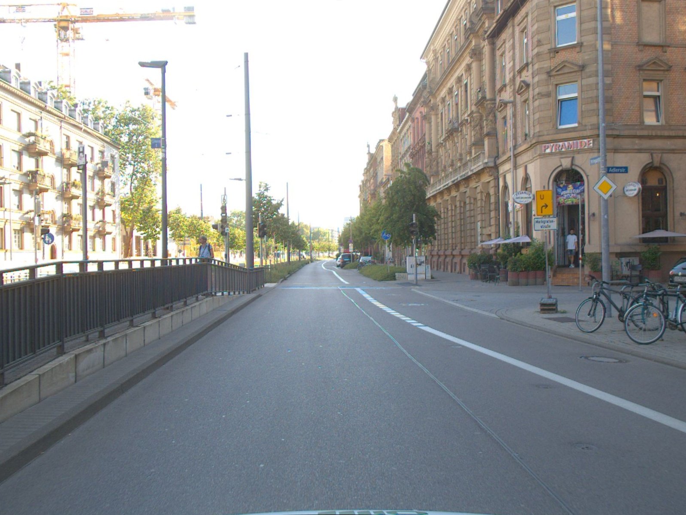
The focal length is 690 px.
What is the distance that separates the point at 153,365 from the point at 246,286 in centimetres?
1768

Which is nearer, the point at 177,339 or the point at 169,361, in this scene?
the point at 169,361

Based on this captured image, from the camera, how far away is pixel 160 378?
844 cm

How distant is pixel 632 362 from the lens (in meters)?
10.3

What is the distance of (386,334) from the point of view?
1340 centimetres

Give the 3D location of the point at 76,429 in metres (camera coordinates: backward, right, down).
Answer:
(-5.94, -2.29, 1.41)

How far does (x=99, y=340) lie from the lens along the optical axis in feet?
27.9

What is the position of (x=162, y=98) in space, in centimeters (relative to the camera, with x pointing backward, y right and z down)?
(-1344, -352, -295)

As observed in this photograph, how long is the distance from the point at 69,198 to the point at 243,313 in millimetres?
58291

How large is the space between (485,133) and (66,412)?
36.4 m

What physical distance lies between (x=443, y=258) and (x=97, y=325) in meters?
49.8

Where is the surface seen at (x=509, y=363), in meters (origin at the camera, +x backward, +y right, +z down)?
(-9.99, 2.39, 1.45)

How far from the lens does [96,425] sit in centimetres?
611

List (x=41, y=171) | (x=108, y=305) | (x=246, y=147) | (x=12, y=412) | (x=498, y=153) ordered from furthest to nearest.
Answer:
(x=41, y=171), (x=498, y=153), (x=246, y=147), (x=108, y=305), (x=12, y=412)

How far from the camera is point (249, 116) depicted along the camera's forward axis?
29912 millimetres

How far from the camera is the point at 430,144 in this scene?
211 feet

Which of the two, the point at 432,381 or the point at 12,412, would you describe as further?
the point at 432,381

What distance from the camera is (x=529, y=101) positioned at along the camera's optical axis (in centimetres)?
3353

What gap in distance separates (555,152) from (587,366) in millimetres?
22915

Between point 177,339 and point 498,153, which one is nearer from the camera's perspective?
point 177,339

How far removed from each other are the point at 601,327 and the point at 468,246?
1331 inches

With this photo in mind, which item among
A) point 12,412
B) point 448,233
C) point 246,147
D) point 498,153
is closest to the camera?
point 12,412

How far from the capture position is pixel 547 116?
103 ft
